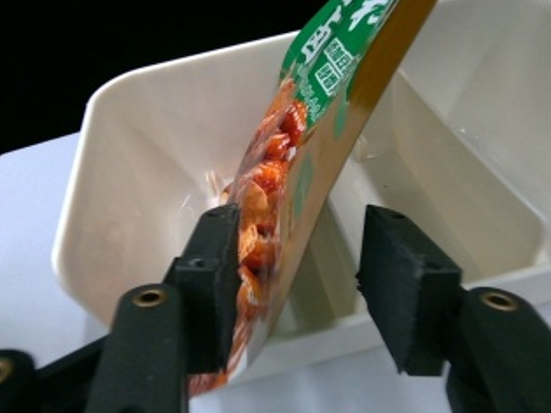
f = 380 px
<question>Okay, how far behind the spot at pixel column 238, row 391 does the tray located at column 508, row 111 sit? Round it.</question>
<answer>6 centimetres</answer>
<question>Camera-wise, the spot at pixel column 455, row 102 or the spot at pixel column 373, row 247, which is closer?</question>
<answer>the spot at pixel column 373, row 247</answer>
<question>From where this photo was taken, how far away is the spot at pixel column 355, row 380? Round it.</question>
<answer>17 centimetres</answer>
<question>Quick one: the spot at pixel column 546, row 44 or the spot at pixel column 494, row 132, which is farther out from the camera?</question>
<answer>the spot at pixel column 494, row 132</answer>
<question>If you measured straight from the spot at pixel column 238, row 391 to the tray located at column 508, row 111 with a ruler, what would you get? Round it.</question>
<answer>22 centimetres</answer>
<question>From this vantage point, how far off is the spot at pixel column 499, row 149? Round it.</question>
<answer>24 centimetres</answer>
